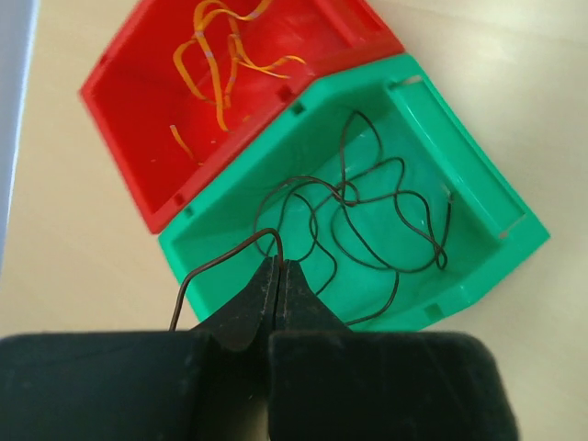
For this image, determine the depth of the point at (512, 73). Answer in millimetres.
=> About 199 mm
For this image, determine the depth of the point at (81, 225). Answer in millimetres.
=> About 384 mm
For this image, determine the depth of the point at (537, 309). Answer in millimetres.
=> About 204 mm
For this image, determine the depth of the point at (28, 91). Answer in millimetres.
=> About 405 mm
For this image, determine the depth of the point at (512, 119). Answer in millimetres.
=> About 201 mm
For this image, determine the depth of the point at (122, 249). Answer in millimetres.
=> About 358 mm
